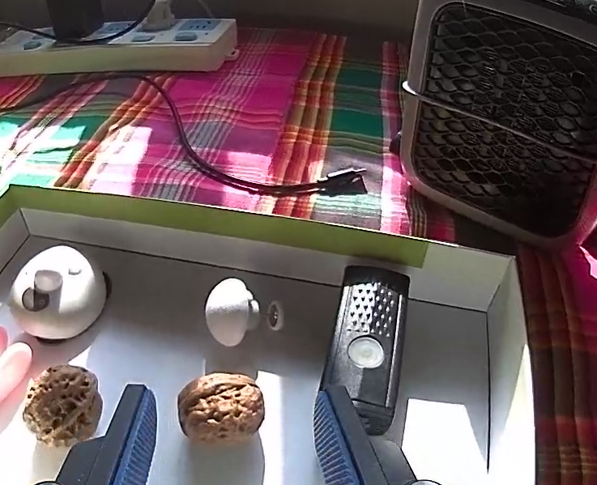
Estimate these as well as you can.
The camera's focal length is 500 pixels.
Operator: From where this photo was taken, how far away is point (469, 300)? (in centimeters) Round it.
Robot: It's about 21 cm away.
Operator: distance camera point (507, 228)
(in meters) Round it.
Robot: Depth: 0.24 m.
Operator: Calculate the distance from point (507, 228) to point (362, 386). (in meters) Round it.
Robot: Somewhere around 0.13 m.
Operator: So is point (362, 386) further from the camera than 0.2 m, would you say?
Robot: no
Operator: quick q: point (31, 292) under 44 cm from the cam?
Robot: yes
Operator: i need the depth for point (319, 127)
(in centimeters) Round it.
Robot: Approximately 34 cm.
